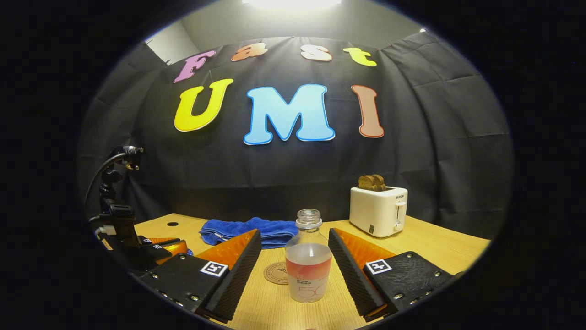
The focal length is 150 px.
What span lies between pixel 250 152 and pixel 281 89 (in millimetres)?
376

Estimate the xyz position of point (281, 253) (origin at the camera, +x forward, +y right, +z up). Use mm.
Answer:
(317, -29, -241)

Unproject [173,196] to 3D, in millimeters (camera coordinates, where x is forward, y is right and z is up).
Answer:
(556, -604, -157)

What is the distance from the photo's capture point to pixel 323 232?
448 millimetres

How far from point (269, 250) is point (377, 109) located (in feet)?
2.609

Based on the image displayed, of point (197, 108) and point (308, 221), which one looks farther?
point (197, 108)

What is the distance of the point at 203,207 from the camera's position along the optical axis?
0.569m

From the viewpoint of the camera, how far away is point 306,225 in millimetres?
154

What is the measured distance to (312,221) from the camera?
0.512 feet

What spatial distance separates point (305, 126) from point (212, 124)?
1.408ft

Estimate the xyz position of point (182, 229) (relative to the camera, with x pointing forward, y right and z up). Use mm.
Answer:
(417, -438, -274)

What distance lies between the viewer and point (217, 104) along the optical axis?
0.599 m

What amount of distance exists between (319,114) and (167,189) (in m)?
0.859

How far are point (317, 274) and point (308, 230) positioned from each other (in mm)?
68

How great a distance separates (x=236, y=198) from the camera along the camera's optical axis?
56.4 cm

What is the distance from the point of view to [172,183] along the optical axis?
55.9 cm

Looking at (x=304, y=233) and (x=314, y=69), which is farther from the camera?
(x=314, y=69)

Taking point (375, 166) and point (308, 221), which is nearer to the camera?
point (308, 221)

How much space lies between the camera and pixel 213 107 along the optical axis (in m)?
0.597

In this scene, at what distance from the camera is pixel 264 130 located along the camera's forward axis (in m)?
0.578

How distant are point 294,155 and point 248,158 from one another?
183 mm
